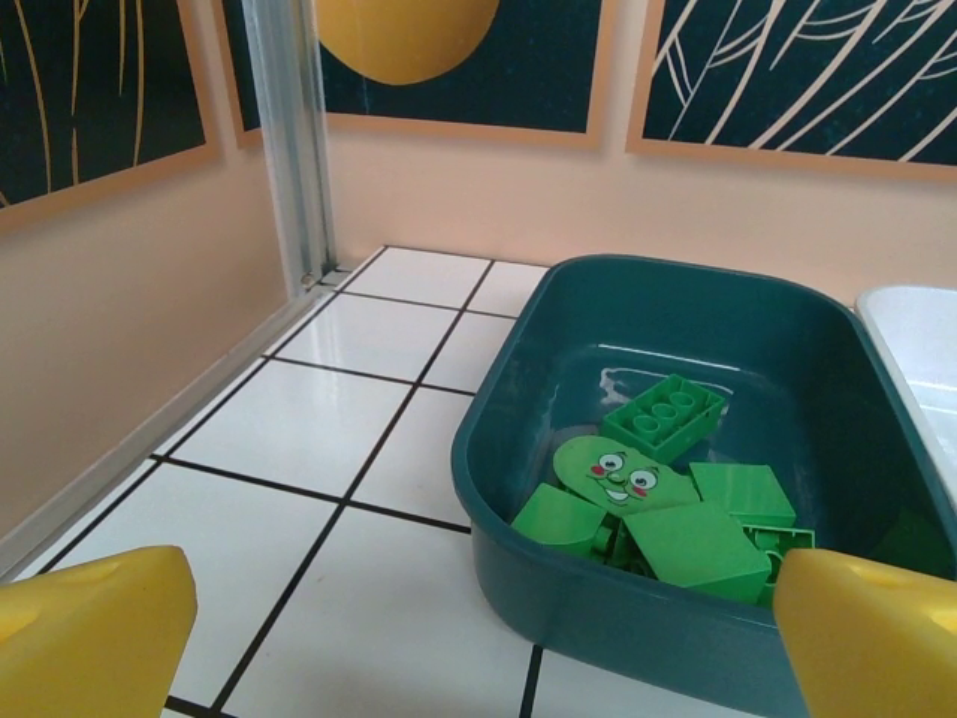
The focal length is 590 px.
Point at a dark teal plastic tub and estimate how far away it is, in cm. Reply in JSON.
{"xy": [609, 325], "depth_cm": 37.5}
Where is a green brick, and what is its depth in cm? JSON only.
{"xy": [696, 549], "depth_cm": 19.5}
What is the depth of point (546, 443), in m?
0.31
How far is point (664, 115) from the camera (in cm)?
42.7
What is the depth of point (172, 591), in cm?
8.9
